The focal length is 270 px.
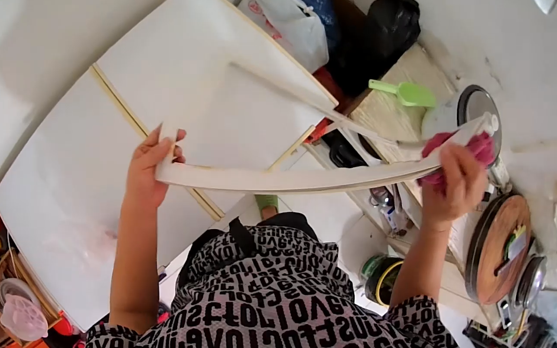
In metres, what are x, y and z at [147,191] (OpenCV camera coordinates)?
(-0.189, 0.030, 0.357)

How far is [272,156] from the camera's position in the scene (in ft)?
1.99

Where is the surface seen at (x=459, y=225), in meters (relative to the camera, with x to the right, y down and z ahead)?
(0.680, 0.213, 0.820)

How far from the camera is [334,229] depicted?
136.4 centimetres

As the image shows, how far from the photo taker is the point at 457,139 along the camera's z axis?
0.27 meters

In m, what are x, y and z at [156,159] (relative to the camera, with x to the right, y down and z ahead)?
(-0.173, -0.019, 0.355)

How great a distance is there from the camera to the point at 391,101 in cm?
77.4

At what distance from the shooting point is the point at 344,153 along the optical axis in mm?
1202

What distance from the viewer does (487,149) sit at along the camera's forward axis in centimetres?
25.2

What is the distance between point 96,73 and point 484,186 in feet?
2.69

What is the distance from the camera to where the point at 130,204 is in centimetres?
34.7

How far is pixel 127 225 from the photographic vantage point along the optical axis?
346mm

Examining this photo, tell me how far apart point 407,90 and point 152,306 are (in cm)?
84.6

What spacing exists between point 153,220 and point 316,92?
1.460 feet

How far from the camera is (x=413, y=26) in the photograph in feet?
2.28
